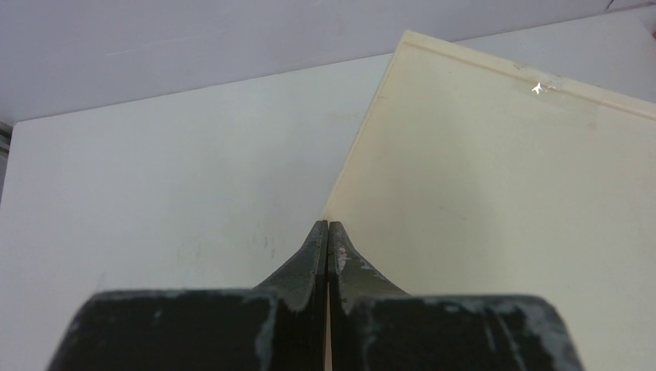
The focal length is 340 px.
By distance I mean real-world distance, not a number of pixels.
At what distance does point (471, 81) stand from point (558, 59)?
40.4 cm

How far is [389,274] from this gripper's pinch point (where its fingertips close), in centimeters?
3.4

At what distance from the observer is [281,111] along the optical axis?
17.80 inches

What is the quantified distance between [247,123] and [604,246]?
39.7cm

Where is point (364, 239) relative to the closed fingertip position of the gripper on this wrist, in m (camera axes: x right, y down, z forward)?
(0.016, 0.006, 0.005)

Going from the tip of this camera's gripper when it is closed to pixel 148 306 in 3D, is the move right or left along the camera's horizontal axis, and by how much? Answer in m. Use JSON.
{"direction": "left", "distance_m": 0.016}

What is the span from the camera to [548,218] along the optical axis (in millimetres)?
156

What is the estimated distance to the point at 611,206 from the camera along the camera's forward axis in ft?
0.514

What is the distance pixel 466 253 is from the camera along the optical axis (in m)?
0.152

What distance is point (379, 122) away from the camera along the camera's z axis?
174 millimetres

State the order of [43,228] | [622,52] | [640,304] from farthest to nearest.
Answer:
[622,52] > [43,228] > [640,304]

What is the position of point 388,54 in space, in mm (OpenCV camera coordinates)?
(80, -191, 481)

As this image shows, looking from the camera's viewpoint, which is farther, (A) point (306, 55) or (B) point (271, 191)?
(A) point (306, 55)

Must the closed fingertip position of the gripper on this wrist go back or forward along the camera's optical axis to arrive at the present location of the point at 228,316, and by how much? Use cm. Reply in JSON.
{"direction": "back", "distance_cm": 11.8}

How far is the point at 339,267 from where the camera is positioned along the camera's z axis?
0.091 meters

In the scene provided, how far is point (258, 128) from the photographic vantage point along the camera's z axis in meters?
0.444

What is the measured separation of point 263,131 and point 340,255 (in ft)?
1.200

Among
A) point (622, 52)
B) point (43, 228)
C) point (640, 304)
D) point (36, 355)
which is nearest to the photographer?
point (640, 304)

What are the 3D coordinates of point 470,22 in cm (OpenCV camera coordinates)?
(19.2, -22.9, 46.3)

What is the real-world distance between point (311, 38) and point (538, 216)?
1.199 ft

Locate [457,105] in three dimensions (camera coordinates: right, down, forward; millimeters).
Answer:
(65, -43, 175)

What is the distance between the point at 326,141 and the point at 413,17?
19.8cm

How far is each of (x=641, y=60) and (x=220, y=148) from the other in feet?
1.951

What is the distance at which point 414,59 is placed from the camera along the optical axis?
0.184m

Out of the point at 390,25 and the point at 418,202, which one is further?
the point at 390,25

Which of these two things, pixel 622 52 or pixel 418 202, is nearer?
pixel 418 202

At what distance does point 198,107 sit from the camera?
18.08 inches
